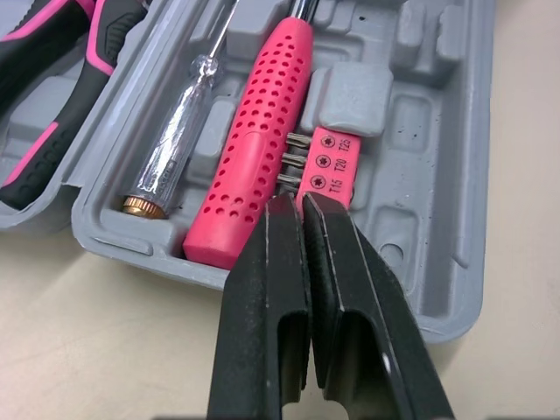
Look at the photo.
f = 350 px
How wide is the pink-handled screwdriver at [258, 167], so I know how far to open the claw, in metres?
0.020 meters

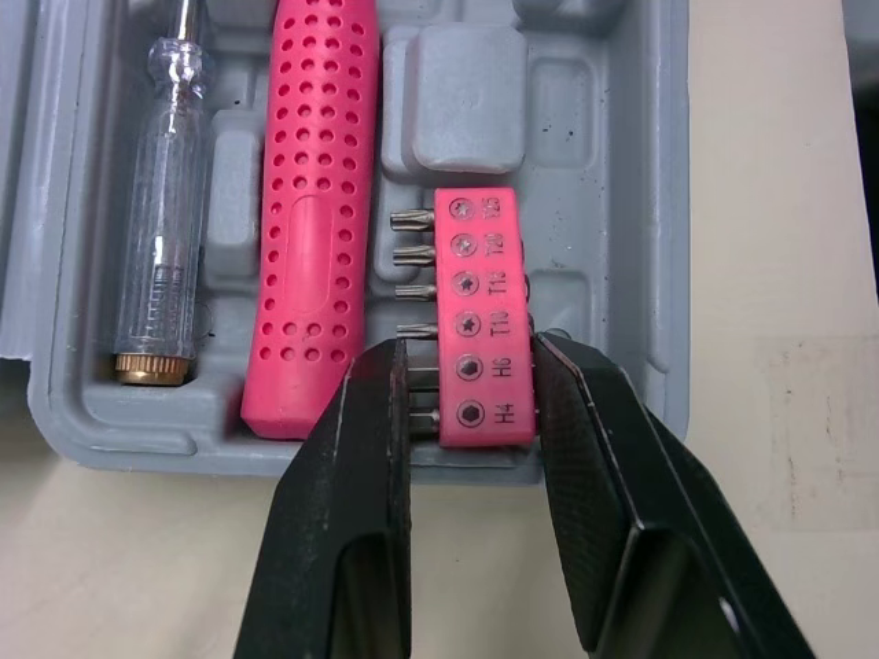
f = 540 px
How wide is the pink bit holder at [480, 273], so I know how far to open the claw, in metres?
0.016 meters

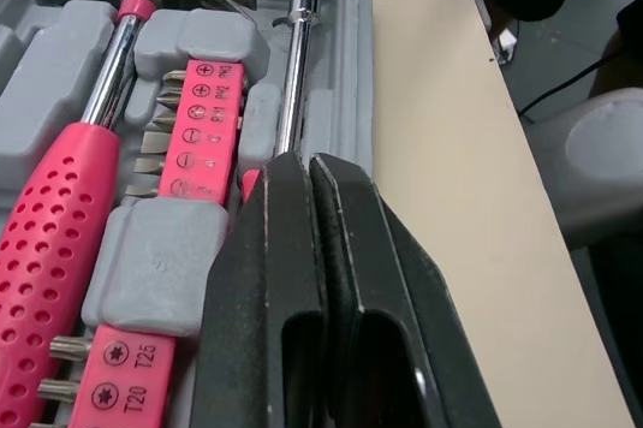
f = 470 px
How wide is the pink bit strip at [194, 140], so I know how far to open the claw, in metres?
0.016 meters

